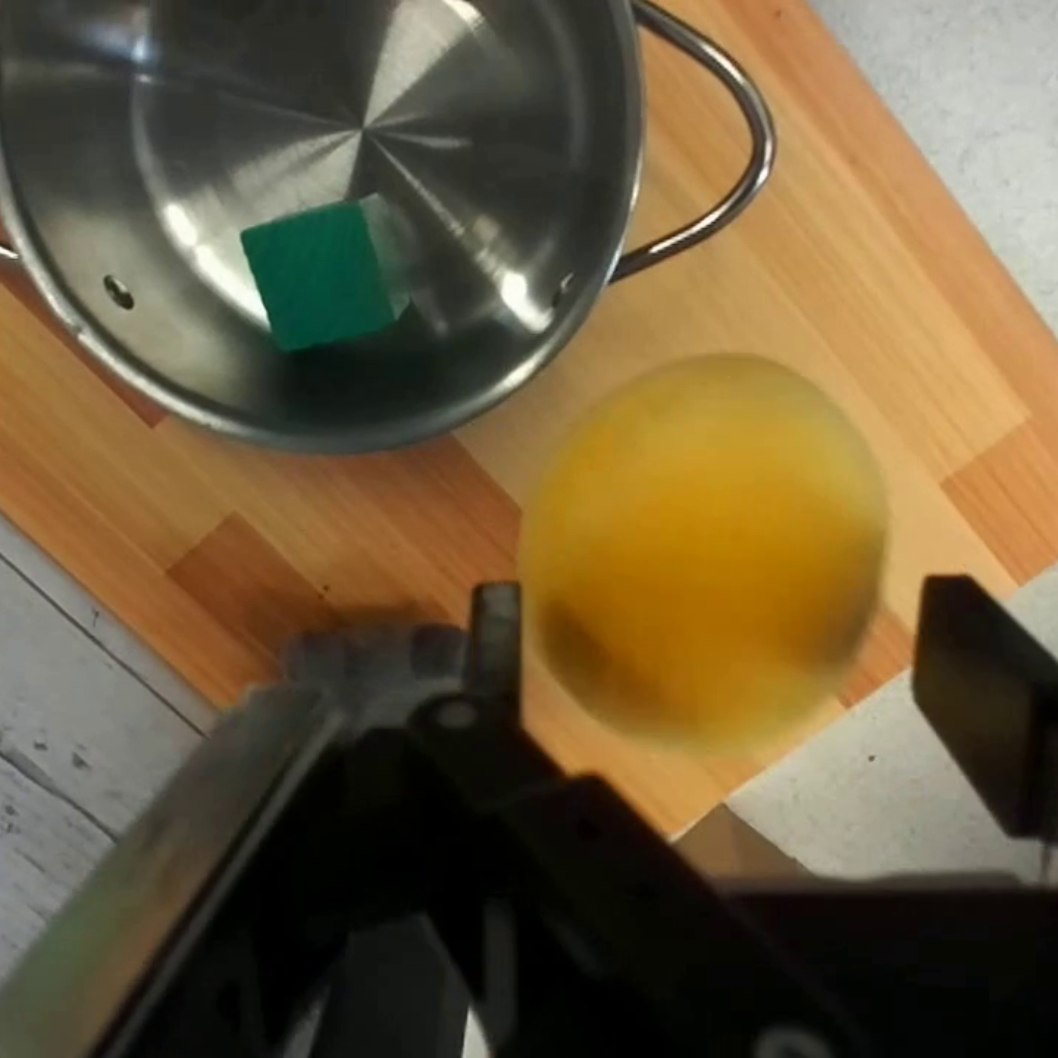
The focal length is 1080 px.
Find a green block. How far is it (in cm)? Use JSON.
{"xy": [324, 278], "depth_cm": 25.4}
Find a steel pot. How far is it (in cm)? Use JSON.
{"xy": [316, 397], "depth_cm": 25.4}
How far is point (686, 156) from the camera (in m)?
0.279
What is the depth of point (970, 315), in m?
0.293
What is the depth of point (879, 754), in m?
1.027
